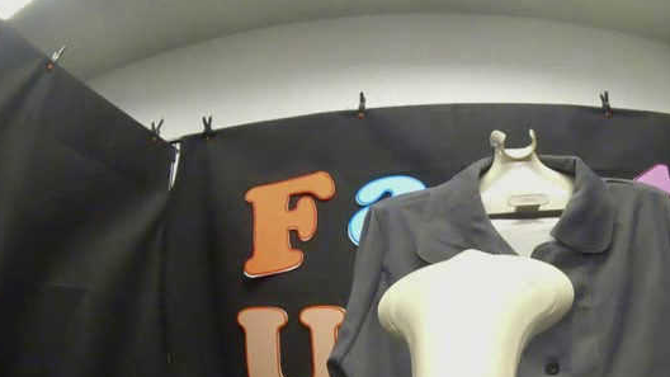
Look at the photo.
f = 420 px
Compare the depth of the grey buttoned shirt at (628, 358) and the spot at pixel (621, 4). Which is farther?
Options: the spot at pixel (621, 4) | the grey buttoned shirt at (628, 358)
the spot at pixel (621, 4)
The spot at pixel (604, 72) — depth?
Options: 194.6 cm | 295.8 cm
194.6 cm
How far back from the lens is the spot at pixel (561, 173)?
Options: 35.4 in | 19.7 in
19.7 in
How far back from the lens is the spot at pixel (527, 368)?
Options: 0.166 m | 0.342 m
0.342 m
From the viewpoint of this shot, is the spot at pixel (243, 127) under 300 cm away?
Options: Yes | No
Yes
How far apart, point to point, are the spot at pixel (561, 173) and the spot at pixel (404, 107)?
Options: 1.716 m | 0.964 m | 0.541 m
0.964 m
